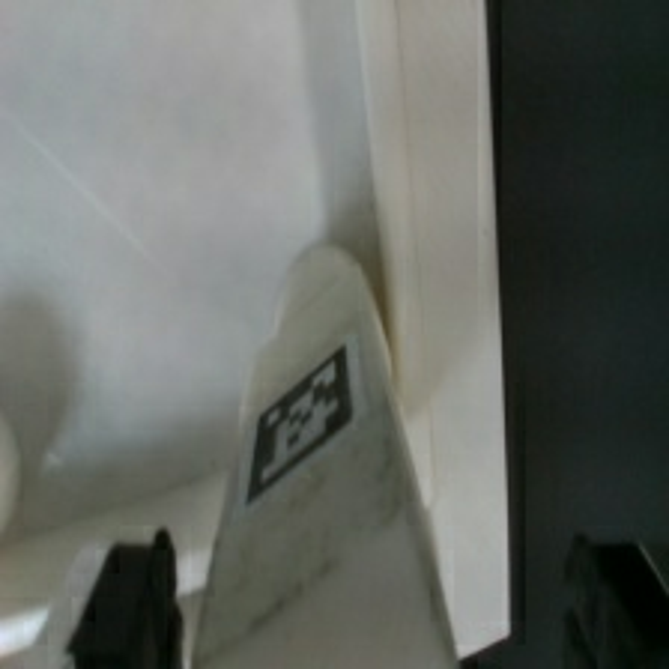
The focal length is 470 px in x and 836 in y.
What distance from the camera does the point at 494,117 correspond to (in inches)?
5.53

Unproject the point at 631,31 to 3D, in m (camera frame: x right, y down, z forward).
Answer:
(0.086, -0.049, 0.139)

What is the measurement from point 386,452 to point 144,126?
9.8cm

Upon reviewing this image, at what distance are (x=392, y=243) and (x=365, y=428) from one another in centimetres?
4.9

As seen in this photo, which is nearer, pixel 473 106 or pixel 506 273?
pixel 473 106

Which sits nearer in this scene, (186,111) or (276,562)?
(276,562)

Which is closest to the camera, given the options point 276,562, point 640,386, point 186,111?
point 276,562

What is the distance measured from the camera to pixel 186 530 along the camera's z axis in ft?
0.454

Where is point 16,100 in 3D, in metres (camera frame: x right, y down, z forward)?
(-0.088, -0.035, 0.128)

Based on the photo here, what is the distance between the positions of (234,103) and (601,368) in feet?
0.418

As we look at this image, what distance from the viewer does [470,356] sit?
0.123m

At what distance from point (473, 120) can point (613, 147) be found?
62 mm

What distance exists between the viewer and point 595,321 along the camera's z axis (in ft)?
0.509

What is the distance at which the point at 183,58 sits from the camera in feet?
0.424

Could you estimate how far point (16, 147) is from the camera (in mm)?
130

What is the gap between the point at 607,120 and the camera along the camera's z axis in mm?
143

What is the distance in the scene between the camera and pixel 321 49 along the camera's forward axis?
0.431ft

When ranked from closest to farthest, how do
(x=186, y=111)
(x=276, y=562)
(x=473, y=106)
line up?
(x=276, y=562)
(x=473, y=106)
(x=186, y=111)

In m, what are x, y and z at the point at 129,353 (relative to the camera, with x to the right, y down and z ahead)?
(-0.063, 0.004, 0.143)

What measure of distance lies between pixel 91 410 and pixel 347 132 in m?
0.091

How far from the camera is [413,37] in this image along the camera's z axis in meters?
0.108

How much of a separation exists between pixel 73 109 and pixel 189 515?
0.237 ft

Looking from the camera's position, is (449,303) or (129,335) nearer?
(449,303)
